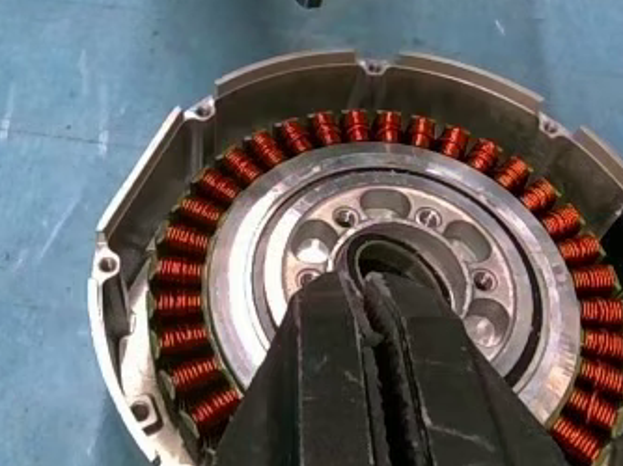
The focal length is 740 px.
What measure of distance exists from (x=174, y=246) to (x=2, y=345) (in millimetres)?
43

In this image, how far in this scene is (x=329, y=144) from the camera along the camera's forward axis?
131 mm

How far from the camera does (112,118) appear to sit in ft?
0.539

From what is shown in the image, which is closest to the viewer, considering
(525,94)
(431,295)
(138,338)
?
(431,295)

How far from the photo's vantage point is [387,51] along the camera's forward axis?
18.5cm

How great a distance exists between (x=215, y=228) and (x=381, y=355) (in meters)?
0.050

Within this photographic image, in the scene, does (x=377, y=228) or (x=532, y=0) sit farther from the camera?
(x=532, y=0)

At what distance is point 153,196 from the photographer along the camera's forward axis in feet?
0.397

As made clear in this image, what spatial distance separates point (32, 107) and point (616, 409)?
132 mm

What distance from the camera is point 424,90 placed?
140mm

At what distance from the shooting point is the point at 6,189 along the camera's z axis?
0.496ft

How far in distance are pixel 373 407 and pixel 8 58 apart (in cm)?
14.0

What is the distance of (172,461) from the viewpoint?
0.095 m

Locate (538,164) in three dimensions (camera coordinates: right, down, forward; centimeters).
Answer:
(4.1, -1.2, 13.6)

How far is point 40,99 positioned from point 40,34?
2.1 centimetres

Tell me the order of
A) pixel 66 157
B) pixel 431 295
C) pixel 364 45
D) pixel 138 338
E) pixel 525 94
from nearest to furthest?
pixel 431 295 < pixel 138 338 < pixel 525 94 < pixel 66 157 < pixel 364 45

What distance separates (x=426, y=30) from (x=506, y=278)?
0.308 ft

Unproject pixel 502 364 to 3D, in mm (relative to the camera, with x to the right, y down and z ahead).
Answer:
(28, 20, 112)

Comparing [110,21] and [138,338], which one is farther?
[110,21]

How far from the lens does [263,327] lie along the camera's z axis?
0.360 feet

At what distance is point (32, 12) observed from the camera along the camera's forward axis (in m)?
0.179

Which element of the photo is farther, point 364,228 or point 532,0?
point 532,0

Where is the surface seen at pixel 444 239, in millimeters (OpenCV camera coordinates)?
(22, 1, 123)
